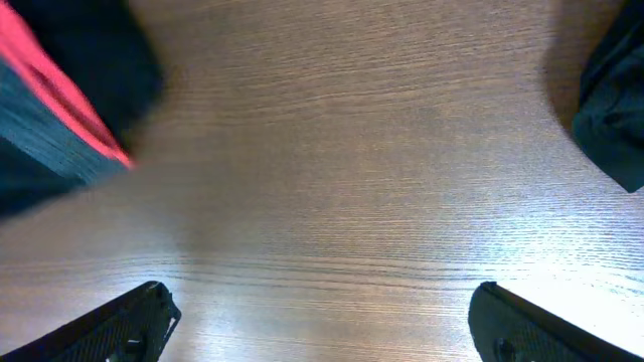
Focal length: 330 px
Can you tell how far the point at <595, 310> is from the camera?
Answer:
Seen from the camera, the point at <595, 310> lies at a depth of 0.275 metres.
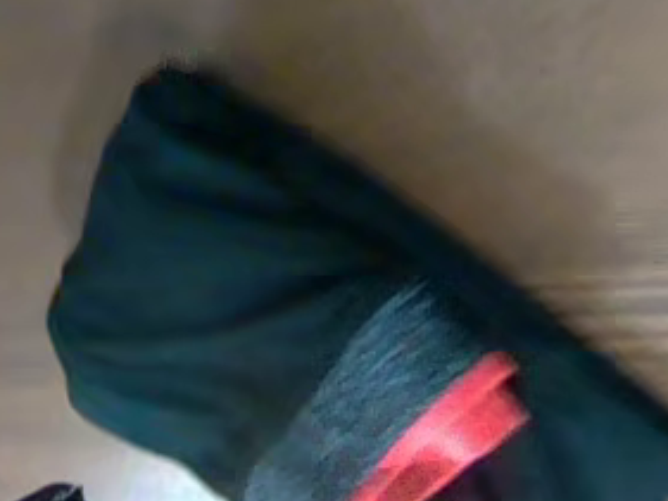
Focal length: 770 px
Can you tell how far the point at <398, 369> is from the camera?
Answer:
Seen from the camera, the point at <398, 369> lies at a depth of 0.264 metres.
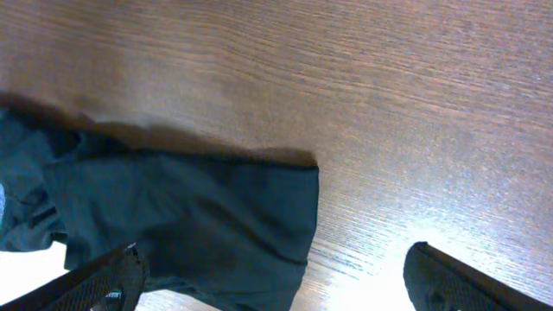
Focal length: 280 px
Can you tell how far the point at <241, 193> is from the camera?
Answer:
Seen from the camera, the point at <241, 193> lies at a depth of 0.268 metres.
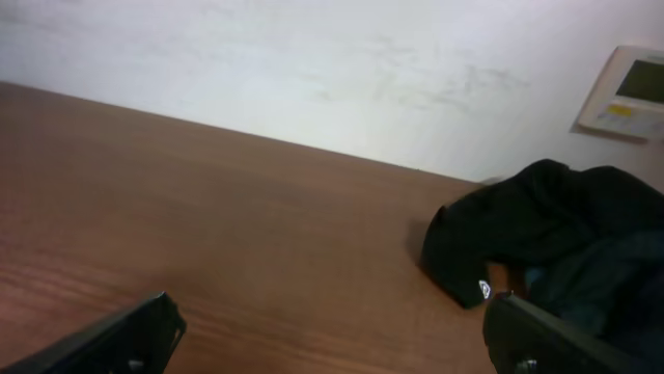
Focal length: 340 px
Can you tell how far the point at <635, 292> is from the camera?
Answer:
Seen from the camera, the point at <635, 292> lies at a depth of 0.287 metres.
